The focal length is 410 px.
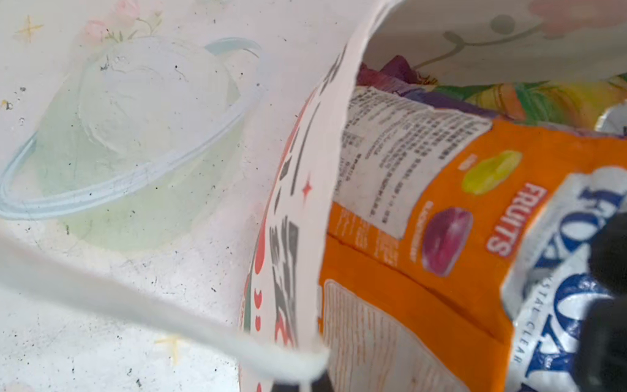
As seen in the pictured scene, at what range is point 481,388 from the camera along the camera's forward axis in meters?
0.09

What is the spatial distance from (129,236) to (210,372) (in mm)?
127

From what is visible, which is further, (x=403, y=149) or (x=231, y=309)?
(x=231, y=309)

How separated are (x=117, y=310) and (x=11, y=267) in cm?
10.3

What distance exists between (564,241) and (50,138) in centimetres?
42.1

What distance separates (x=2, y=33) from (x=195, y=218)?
278mm

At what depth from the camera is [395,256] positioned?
0.362ft

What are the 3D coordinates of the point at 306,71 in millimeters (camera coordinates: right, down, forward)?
(-8, -111, 384)

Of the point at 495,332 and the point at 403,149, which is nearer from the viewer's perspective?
the point at 495,332

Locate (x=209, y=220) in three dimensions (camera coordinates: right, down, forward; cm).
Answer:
(-9.1, 1.8, 36.2)

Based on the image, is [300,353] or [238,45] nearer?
[300,353]

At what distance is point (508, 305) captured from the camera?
8.9 centimetres

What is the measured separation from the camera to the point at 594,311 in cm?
7.0

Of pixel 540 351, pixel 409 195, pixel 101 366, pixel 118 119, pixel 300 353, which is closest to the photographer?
pixel 300 353

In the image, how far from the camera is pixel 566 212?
3.63 inches

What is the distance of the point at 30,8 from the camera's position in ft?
1.33

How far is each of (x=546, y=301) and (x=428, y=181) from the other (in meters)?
0.07

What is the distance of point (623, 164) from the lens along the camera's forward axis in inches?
3.63

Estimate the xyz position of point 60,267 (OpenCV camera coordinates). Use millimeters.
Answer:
(-218, 56, 357)

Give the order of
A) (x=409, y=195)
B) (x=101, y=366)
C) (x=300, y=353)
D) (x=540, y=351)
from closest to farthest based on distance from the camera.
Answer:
(x=300, y=353), (x=409, y=195), (x=540, y=351), (x=101, y=366)

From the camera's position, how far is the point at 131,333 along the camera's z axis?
348 mm

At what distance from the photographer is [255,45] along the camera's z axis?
0.39 metres

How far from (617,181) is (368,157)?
2.45 inches
